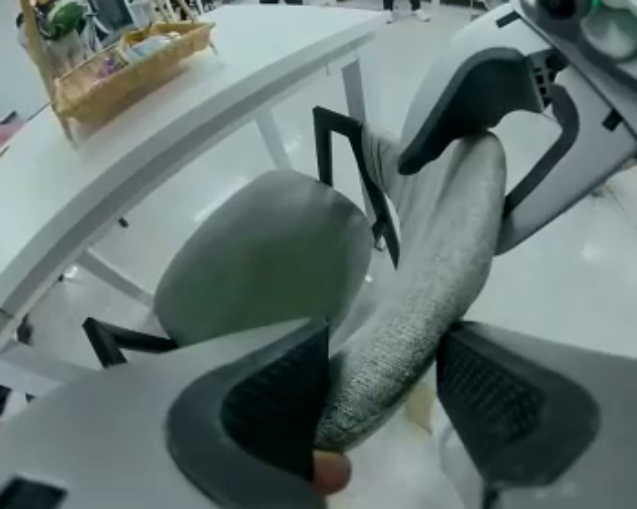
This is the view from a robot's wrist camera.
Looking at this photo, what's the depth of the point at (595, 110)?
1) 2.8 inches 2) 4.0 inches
1) 2.8 inches
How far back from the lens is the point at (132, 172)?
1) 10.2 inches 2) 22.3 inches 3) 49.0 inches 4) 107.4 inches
1) 10.2 inches
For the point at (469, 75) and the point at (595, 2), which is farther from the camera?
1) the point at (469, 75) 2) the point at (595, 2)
1) the point at (469, 75)
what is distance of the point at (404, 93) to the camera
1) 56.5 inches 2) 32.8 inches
1) 56.5 inches
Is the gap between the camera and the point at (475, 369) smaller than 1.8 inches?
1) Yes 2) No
2) No
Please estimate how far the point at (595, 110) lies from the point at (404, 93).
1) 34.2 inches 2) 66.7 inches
2) 66.7 inches
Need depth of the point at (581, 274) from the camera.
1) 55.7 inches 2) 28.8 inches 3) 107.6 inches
2) 28.8 inches
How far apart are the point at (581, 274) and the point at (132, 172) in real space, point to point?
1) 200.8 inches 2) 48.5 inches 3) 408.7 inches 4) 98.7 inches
2) 48.5 inches
